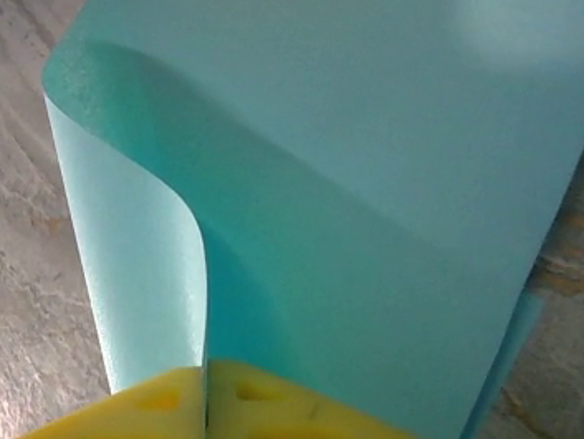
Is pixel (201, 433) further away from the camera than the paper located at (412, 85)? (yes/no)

No

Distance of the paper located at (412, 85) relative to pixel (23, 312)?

4.2 in

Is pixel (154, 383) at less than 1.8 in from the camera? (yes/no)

No

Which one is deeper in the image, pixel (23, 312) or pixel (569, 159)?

Pixel (23, 312)

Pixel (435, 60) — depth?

3.6 in

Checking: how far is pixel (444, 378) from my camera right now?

3.7 in

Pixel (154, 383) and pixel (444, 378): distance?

1.6 in

